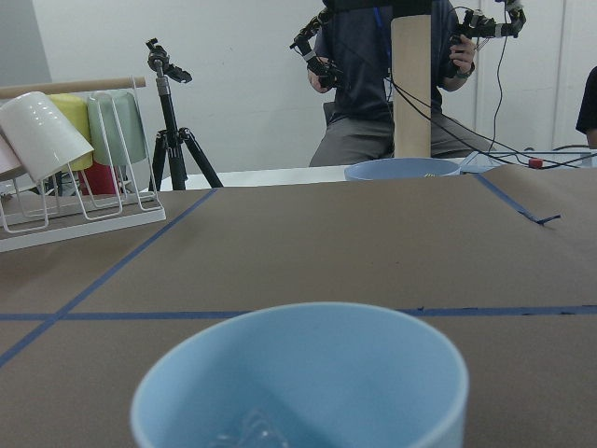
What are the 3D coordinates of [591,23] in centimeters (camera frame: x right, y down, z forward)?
(153.3, -106.1, 225.2)

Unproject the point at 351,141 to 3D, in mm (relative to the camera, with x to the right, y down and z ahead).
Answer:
(178, -291, 1483)

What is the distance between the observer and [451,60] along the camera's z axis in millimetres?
1400

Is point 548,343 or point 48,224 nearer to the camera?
point 548,343

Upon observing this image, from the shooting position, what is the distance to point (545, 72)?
235.2 cm

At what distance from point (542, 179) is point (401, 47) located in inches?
28.10

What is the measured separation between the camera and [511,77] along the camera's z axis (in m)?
2.378

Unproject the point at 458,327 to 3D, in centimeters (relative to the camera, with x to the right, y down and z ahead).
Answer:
(9.9, 6.3, 27.1)

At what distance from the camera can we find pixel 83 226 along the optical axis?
51.9 cm

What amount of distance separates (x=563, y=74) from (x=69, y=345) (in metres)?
2.746

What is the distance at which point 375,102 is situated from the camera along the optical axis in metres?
1.567

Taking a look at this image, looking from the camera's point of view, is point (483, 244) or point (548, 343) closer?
point (548, 343)

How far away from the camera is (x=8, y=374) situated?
26.5 centimetres

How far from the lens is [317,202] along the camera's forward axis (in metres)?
0.575

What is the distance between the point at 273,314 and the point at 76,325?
0.208 m

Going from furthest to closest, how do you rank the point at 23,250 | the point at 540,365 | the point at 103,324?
the point at 23,250, the point at 103,324, the point at 540,365

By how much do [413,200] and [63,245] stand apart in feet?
1.377

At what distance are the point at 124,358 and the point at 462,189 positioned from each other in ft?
1.537

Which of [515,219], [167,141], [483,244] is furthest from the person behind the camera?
[167,141]

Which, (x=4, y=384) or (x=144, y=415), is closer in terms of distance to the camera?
(x=144, y=415)

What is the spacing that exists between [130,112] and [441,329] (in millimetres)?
465

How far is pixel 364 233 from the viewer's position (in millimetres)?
448

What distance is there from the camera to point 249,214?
1.808ft
